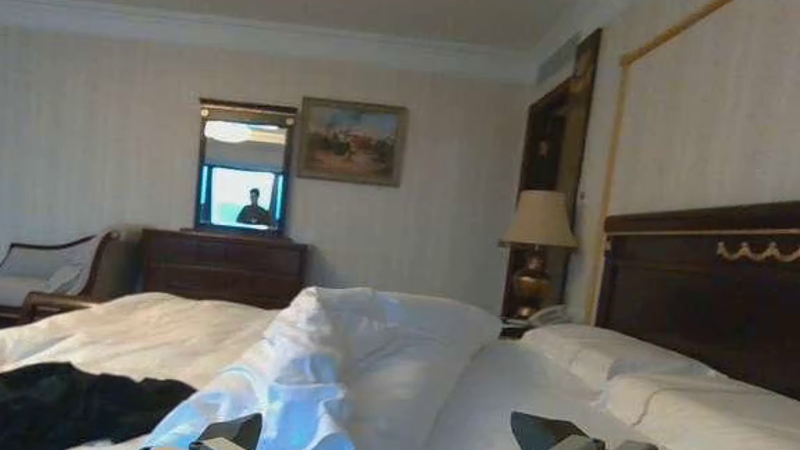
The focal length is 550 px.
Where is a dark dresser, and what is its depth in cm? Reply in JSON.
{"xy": [193, 264], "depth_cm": 385.8}
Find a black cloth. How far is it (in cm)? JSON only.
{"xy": [42, 409], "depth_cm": 83.5}
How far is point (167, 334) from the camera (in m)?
1.628
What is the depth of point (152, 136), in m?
4.219
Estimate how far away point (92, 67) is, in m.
4.159
